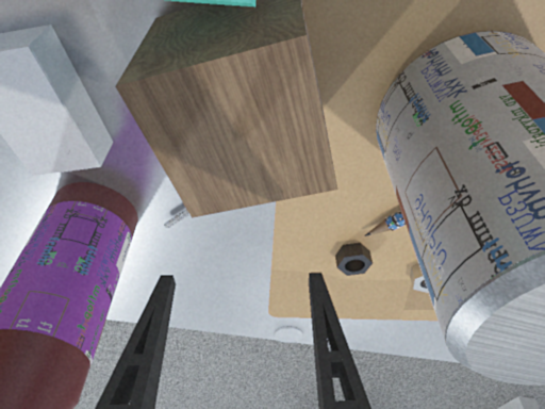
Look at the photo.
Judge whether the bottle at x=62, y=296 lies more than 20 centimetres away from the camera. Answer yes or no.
no
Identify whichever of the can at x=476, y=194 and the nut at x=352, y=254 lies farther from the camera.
the nut
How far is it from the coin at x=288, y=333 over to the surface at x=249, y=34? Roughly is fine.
about 26 centimetres
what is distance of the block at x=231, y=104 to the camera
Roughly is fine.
about 12 centimetres
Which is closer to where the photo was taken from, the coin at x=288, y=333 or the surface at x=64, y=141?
the surface at x=64, y=141
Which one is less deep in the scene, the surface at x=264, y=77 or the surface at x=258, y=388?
the surface at x=264, y=77
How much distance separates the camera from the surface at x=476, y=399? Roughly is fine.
about 203 centimetres
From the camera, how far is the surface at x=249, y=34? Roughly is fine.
about 11 centimetres
